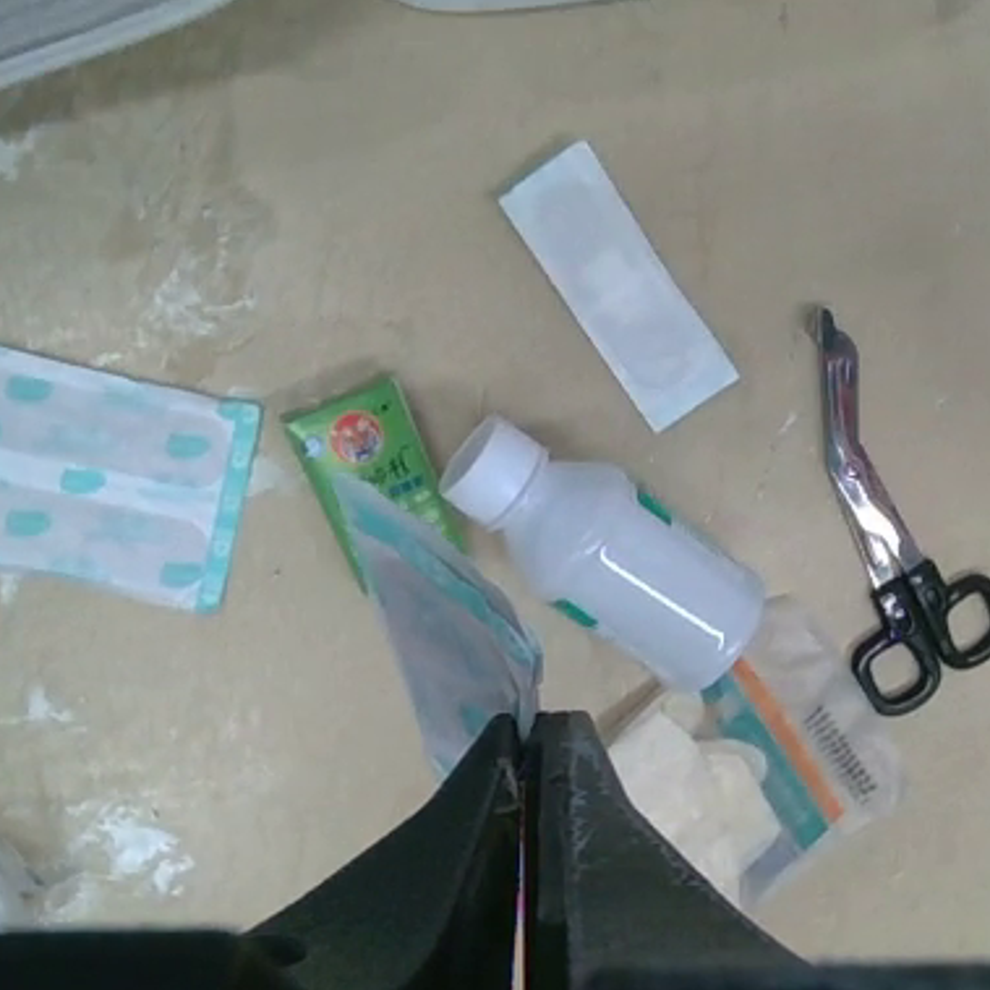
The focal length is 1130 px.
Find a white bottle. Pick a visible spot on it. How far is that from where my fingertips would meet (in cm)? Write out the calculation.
Where the fingertips would meet: pixel (545, 736), depth ≈ 14.8 cm
White bottle: pixel (615, 562), depth ≈ 32.2 cm
Forward = object depth − fingertip depth = 32.2 − 14.8 = 17.4 cm
Right of the fingertips ≈ 1.1 cm
Down from the fingertips ≈ -2.0 cm
Total distance = √(forward² + right² + down²) = √(17.4² + 1.1² + (-2.0)²) = 17.5 cm
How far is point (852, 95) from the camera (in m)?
0.358
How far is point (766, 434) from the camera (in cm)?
37.3
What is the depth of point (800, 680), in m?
0.392
